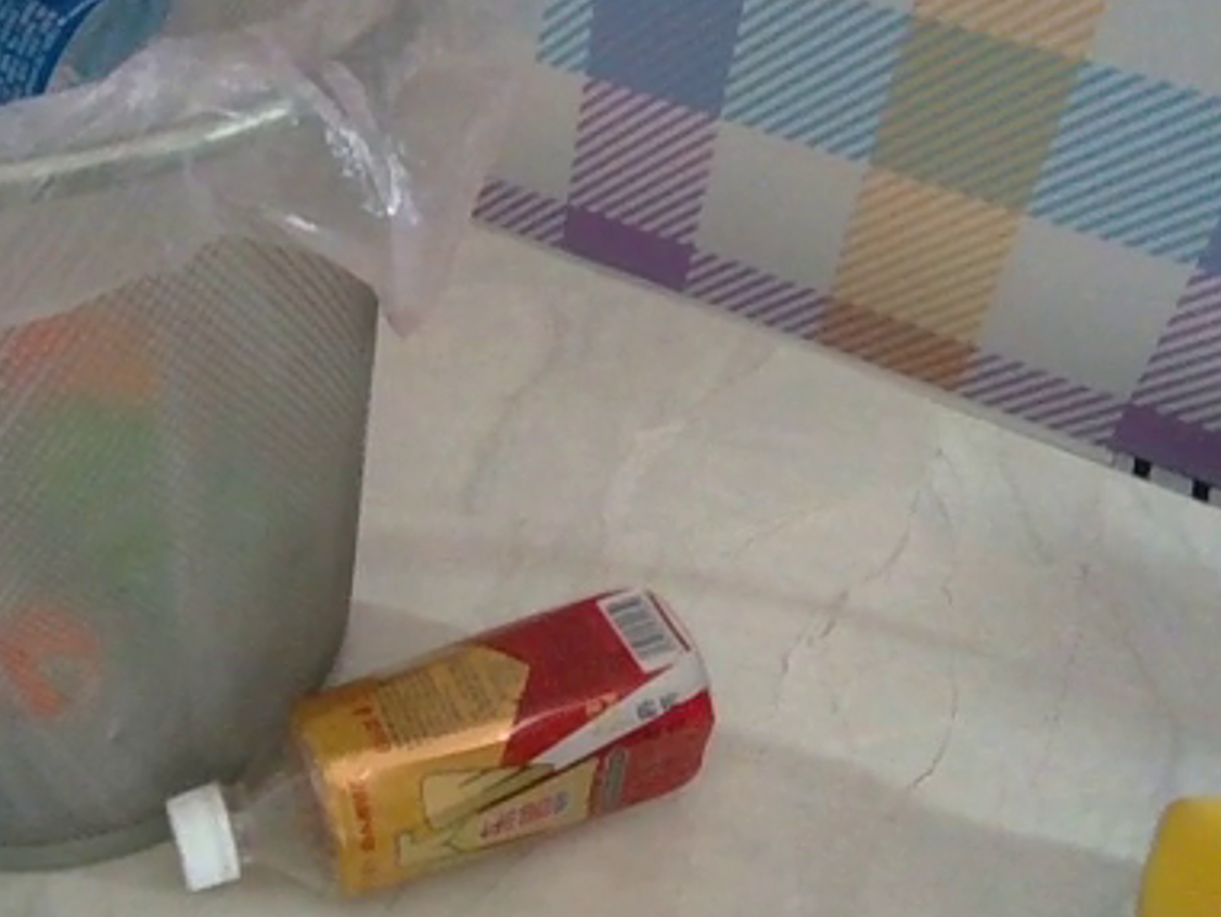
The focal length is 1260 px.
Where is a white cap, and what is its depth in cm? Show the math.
Pixel: (203, 822)
Edge pixels: (192, 789), (217, 885)
Apparent span = √((217 - 192)² + (885 - 789)²) = 99 px
Actual span ≈ 3.0 cm
Depth = focal length · actual span / apparent span = 1260 · 3.0 / 99 = 38.2 cm
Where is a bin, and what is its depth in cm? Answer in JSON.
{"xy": [24, 565], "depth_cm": 32.3}
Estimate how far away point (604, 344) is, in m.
0.68
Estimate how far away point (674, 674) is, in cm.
42.6
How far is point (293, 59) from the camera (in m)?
0.27
